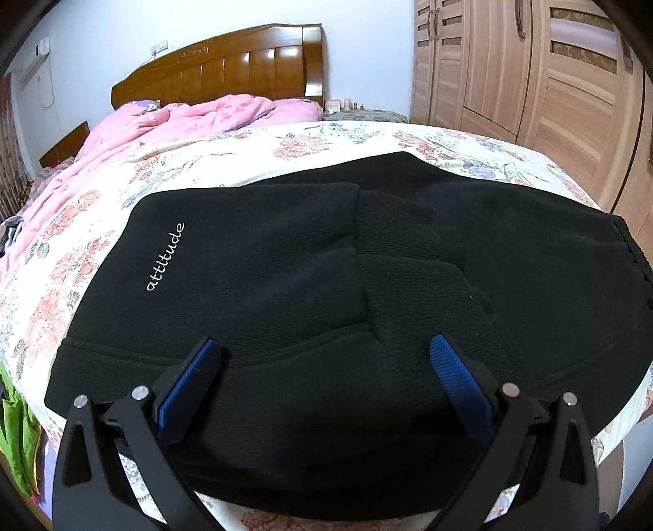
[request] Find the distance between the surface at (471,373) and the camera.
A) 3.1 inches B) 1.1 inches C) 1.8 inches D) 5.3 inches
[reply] A) 3.1 inches
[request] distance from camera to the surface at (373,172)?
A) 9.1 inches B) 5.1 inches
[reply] A) 9.1 inches
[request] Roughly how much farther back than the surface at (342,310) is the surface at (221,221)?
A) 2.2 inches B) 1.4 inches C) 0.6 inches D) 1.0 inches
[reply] A) 2.2 inches
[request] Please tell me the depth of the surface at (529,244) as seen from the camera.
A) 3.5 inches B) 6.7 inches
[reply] B) 6.7 inches
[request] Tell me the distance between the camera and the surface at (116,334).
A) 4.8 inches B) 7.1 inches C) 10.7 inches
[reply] A) 4.8 inches
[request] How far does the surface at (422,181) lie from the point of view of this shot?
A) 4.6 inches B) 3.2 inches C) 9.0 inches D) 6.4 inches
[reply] C) 9.0 inches
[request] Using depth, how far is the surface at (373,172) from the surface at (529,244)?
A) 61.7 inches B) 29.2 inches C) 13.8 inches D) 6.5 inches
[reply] D) 6.5 inches
